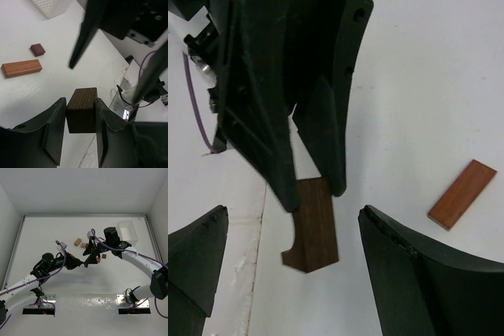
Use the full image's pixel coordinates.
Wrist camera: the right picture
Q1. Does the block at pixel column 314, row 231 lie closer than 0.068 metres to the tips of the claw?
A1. Yep

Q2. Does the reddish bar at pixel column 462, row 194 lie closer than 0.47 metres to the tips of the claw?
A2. Yep

